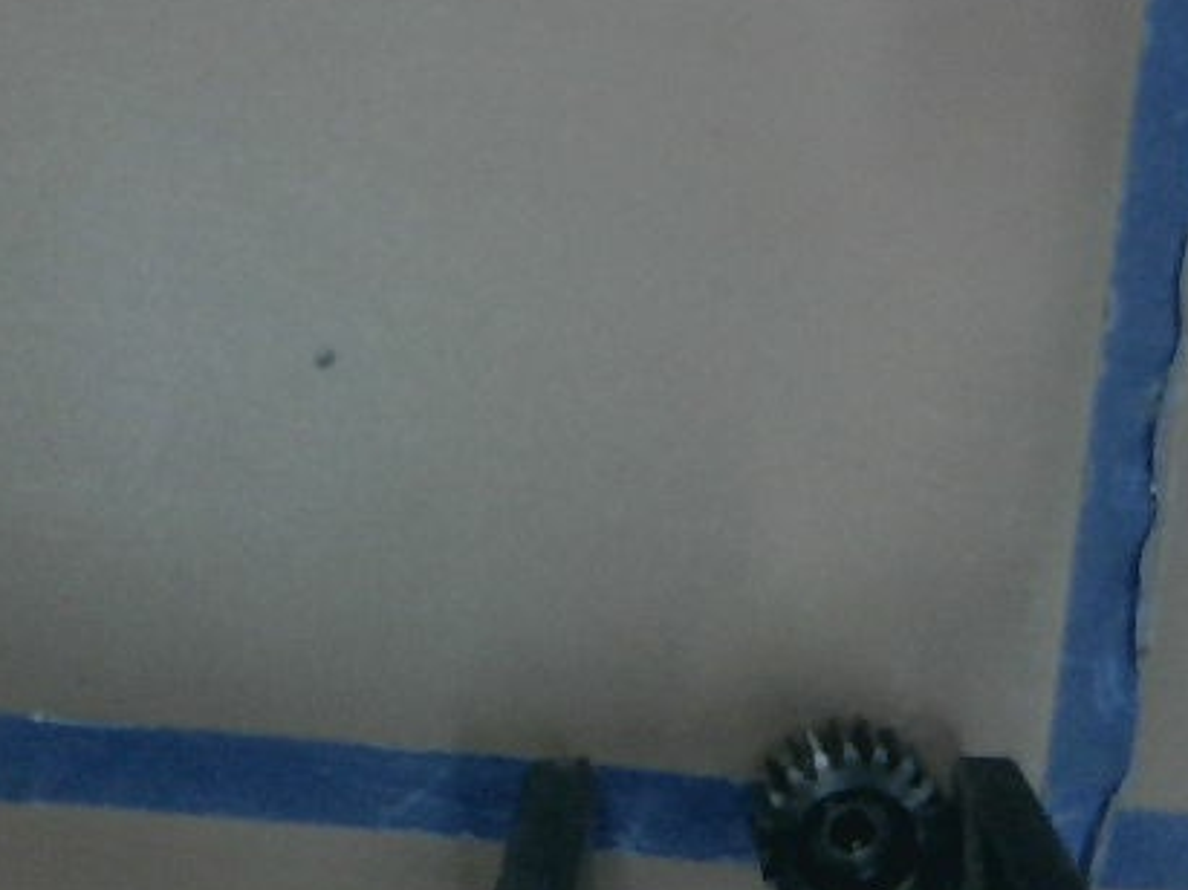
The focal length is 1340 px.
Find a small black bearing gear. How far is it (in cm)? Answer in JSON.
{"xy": [854, 827], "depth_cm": 14.8}
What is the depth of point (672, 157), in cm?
15.0
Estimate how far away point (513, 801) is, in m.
0.154
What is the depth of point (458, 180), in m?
0.150
